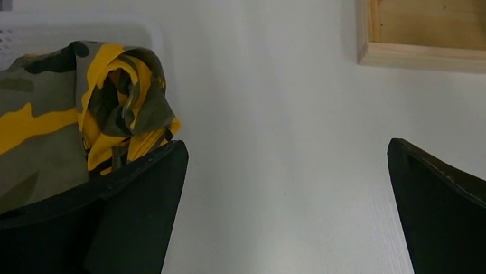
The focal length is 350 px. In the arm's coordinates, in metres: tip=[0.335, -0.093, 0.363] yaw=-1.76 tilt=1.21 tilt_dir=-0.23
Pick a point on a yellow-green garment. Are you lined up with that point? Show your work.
Yellow-green garment: pixel (79, 110)
Going straight down, the gripper lands at: (263, 201)
Gap right in the image ≈ -0.197 m
Gap up in the image ≈ 0.080 m
Image right, in the arm's axes = (cos(yaw), sin(yaw)) = (cos(-1.76), sin(-1.76)) = (-0.188, -0.982)
Image up, in the arm's axes = (-sin(yaw), cos(yaw)) = (0.982, -0.188)
Move = gap right * image right + gap up * image up = -0.197 * (-0.188, -0.982) + 0.080 * (0.982, -0.188) = (0.116, 0.178) m
Goal = tip + move = (0.335, -0.093) + (0.116, 0.178) = (0.451, 0.085) m
Distance to move = sqrt(0.116^2 + 0.178^2) = 0.212 m
Lined up (within 0.02 m)? 0.212 >= 0.02, so no
